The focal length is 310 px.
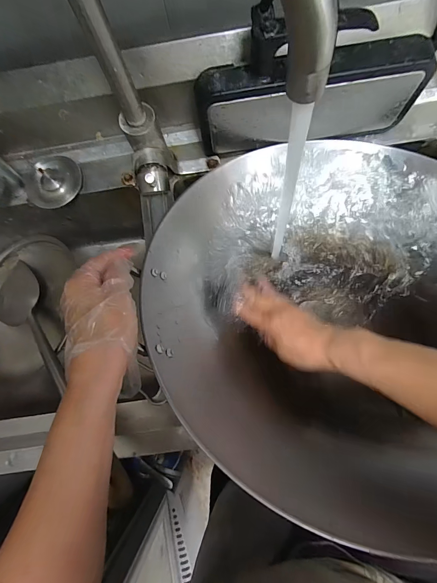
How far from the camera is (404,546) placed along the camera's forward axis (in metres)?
0.31

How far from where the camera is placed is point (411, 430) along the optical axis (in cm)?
34.7

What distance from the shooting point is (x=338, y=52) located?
0.36m

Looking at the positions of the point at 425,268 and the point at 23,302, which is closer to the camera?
the point at 425,268

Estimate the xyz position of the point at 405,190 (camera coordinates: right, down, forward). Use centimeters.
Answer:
(27.6, -14.8, 45.9)

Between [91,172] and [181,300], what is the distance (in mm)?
281

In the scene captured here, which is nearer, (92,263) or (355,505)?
(92,263)

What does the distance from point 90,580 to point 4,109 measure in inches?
20.90

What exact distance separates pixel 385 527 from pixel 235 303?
289 millimetres

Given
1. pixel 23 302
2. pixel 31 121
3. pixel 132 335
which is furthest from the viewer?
pixel 23 302

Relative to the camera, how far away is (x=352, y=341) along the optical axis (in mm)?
317

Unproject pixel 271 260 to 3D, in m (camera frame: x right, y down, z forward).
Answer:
(0.083, -0.048, 0.491)

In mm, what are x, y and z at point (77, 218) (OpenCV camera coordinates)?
(-266, -138, 591)

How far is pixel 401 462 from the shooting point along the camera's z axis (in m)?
0.34

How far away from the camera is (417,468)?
13.11 inches

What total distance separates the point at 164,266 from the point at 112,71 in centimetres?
20.2

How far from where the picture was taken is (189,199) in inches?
16.32

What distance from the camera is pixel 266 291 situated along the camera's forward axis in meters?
0.45

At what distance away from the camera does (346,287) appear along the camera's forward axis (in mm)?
485

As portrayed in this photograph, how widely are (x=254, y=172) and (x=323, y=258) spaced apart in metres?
0.17

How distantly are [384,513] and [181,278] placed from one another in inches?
13.41

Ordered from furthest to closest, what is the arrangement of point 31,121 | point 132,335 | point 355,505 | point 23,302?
point 23,302, point 31,121, point 355,505, point 132,335

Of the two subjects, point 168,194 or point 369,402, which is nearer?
point 369,402
